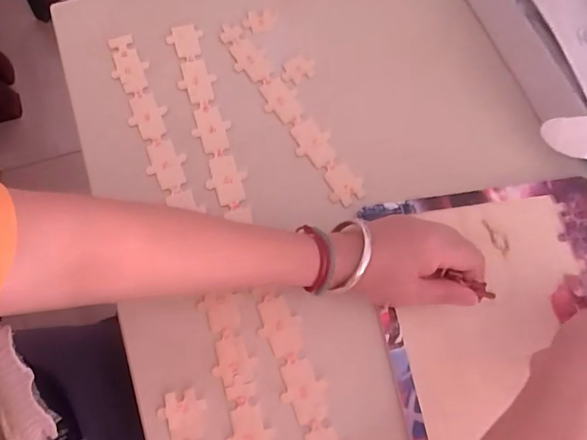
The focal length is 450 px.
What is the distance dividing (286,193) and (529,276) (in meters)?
0.225

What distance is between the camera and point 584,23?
0.462 meters

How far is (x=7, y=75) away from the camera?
93.6cm

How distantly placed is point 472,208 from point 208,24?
31.7 centimetres

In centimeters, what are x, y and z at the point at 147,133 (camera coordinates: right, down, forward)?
(-14.5, -8.5, 42.1)

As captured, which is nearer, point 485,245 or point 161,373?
point 161,373

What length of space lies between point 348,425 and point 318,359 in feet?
0.177

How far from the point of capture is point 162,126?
16.72 inches

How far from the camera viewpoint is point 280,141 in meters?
0.441

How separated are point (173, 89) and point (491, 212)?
323 millimetres

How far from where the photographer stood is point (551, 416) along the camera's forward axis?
1.030ft

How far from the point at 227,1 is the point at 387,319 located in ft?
1.164

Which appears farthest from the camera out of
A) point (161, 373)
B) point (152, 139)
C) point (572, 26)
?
point (572, 26)

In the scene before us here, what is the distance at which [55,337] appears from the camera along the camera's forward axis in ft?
1.368

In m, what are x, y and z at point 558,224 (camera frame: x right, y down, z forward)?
(0.230, 0.005, 0.461)

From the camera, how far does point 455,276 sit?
0.386 meters

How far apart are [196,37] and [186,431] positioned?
0.376 metres

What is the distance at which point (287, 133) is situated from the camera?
0.445 m

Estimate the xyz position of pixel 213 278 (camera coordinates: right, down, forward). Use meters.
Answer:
(-0.059, 0.042, 0.312)

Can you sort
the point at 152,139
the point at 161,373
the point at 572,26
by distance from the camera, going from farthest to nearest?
1. the point at 572,26
2. the point at 152,139
3. the point at 161,373

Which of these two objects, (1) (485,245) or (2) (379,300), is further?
(1) (485,245)

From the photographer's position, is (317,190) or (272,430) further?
(317,190)

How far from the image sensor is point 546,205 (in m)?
0.465
